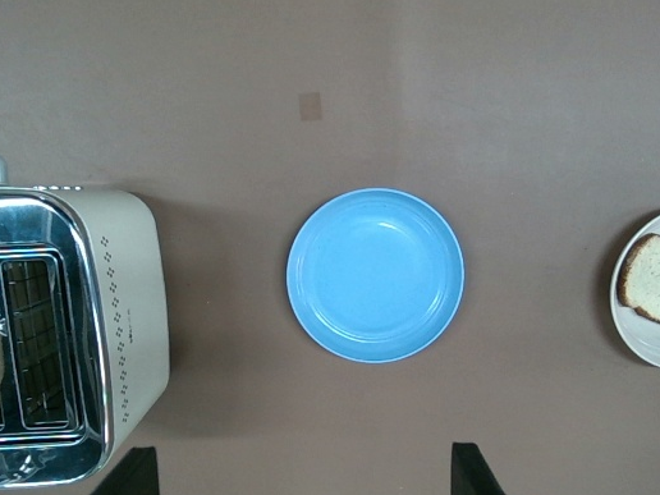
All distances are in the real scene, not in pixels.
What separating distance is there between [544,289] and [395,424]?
0.241 metres

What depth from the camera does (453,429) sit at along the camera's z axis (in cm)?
59.9

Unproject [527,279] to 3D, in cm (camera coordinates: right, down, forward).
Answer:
(23.3, 3.8, 57.8)

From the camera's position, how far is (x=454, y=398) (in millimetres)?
594

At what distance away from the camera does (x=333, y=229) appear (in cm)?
55.8

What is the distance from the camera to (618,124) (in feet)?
1.833

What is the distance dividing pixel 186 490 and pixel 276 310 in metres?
0.258

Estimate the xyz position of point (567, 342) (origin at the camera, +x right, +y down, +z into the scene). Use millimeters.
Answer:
(287, 115, 588)

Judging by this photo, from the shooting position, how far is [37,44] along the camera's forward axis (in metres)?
0.539

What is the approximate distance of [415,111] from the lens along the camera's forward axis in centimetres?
55.4

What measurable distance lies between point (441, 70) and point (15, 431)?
1.756ft

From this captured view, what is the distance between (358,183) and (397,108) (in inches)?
3.64

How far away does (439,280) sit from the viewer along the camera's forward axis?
0.564 m

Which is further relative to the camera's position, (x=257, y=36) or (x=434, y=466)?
(x=434, y=466)

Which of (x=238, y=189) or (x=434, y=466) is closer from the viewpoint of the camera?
(x=238, y=189)

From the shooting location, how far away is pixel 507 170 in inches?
22.16

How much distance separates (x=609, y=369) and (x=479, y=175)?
0.952ft

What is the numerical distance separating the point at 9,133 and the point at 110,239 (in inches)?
9.15

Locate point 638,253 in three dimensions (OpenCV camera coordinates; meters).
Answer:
(0.355, 0.007, 0.558)

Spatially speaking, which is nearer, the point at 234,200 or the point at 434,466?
the point at 234,200

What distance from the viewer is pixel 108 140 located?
552 mm
